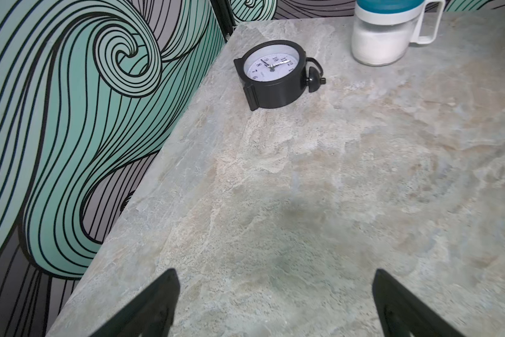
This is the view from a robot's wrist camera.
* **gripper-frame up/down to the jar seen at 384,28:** 0.114 metres up
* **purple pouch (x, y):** can't see any purple pouch
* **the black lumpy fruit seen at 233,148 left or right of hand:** not in frame
